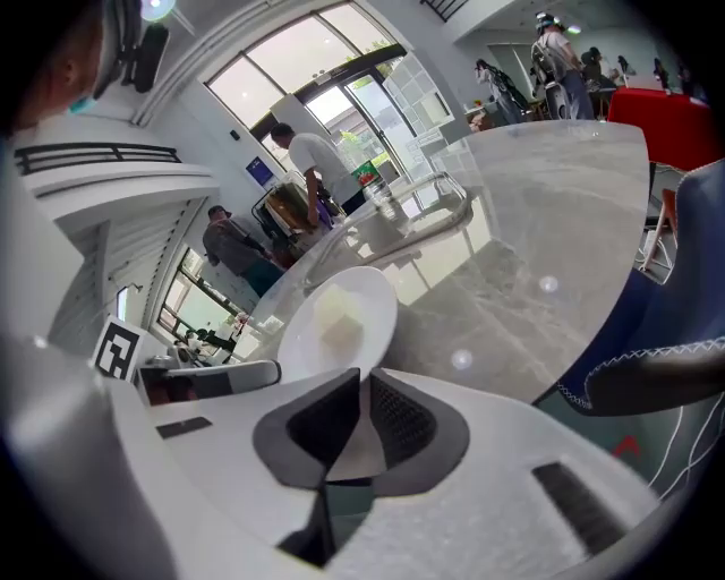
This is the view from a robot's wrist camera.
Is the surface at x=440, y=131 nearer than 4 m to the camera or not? Yep.
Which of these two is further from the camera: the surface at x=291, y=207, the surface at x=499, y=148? The surface at x=291, y=207.
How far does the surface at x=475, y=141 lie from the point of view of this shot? 0.41 m.
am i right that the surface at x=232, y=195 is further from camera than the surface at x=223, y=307 Nope.
